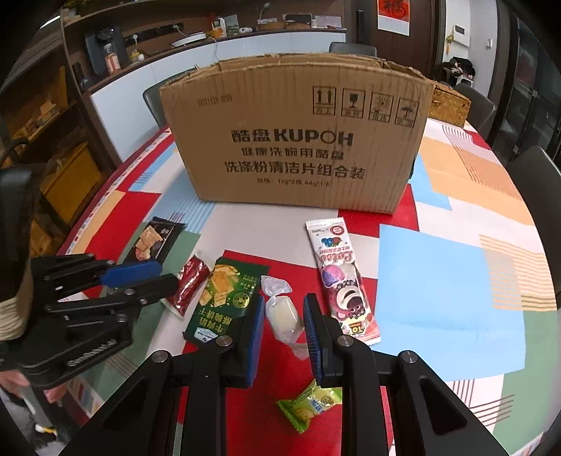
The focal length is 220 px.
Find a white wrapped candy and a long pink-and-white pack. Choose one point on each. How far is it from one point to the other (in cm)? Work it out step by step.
White wrapped candy: pixel (282, 316), depth ≈ 11.2 cm
Long pink-and-white pack: pixel (337, 274), depth ≈ 18.0 cm
Offset in the image plane ≈ 4.8 cm
Depth offset = 18.0 - 11.2 = 6.8 cm
Total distance = √(offset in the image plane² + depth offset²) = √(4.8² + 6.8²) = 8.3 cm
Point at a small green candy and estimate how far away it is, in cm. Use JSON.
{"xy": [312, 403], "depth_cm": 11.9}
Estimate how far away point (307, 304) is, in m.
0.10
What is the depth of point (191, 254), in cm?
21.8
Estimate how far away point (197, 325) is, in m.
0.16
